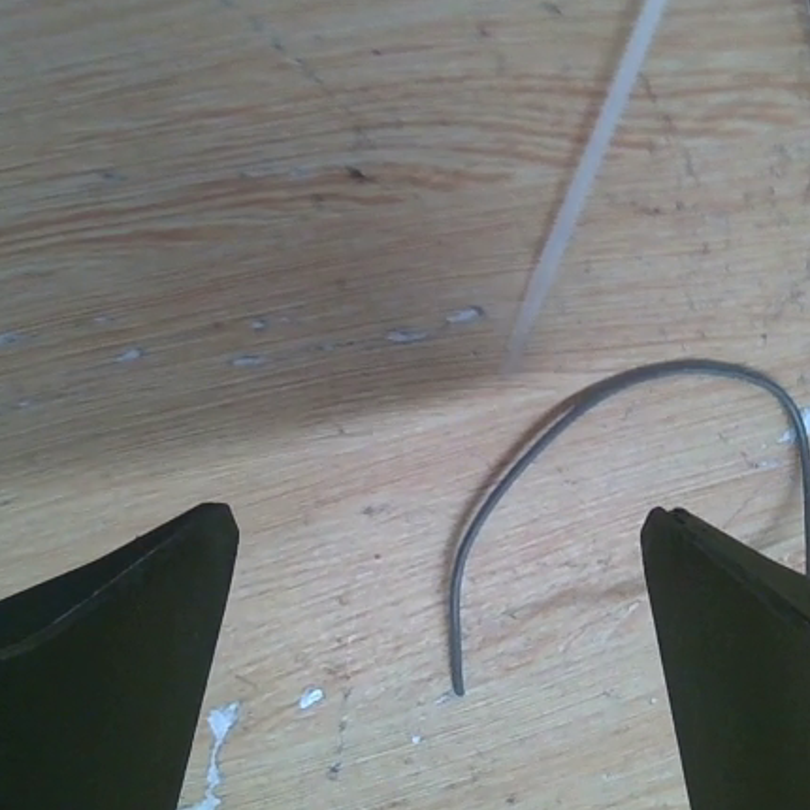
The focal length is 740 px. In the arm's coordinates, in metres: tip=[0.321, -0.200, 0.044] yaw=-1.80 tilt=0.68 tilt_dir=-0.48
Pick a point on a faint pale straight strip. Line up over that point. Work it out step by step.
Faint pale straight strip: at (539, 285)
Going straight down, the gripper lands at: (375, 477)
Offset right in the picture ≈ 0.042 m
Offset up in the picture ≈ 0.048 m
Picture right, in the arm's axes = (cos(yaw), sin(yaw)) = (cos(-1.80), sin(-1.80)) = (-0.227, -0.974)
Picture up, in the arm's axes = (-sin(yaw), cos(yaw)) = (0.974, -0.227)
Move = offset right × picture right + offset up × picture up = 0.042 × (-0.227, -0.974) + 0.048 × (0.974, -0.227) = (0.037, -0.052) m
Target = tip + move = (0.321, -0.200) + (0.037, -0.052) = (0.358, -0.252) m
Distance to move = √(0.037² + (-0.052)²) = 0.064 m
Lined up to begin with (within 0.02 m)? 0.064 ≥ 0.02, so no
